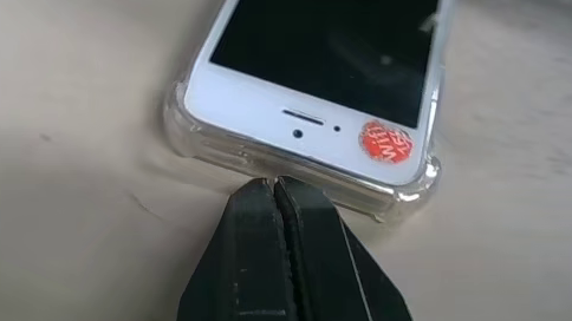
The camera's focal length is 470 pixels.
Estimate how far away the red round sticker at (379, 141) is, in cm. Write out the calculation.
True size ~ 1.2 cm
Opposite edges: (361, 134), (410, 154)
Apparent size = sqrt((410 - 361)**2 + (154 - 134)**2) = 53 px
Depth = focal length * true size / apparent size = 470 * 1.2 / 53 = 10.6 cm
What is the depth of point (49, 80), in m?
0.109
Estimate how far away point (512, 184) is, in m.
0.110
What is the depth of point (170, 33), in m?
0.120
